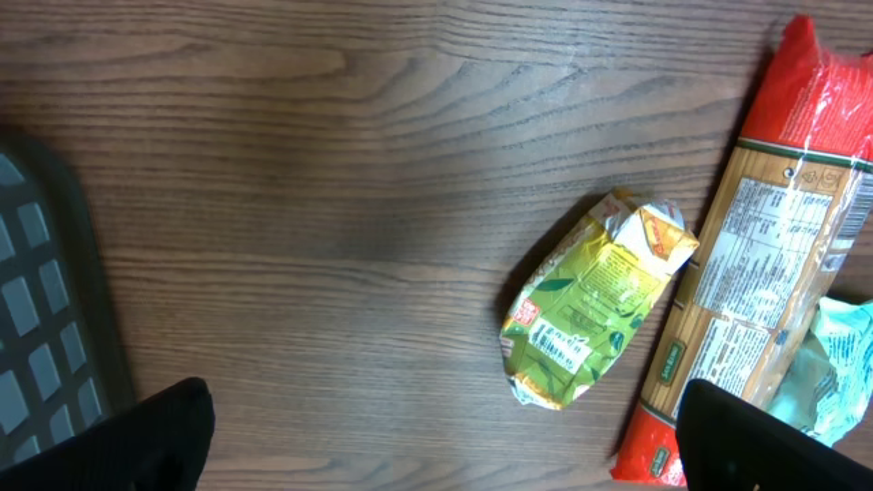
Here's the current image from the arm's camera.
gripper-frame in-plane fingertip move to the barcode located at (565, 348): 75 millimetres right and 97 millimetres down
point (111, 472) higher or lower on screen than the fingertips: lower
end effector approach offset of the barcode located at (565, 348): 138 millimetres
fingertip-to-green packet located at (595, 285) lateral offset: 86 millimetres right
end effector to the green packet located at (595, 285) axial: 138 millimetres
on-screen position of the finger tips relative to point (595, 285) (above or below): below
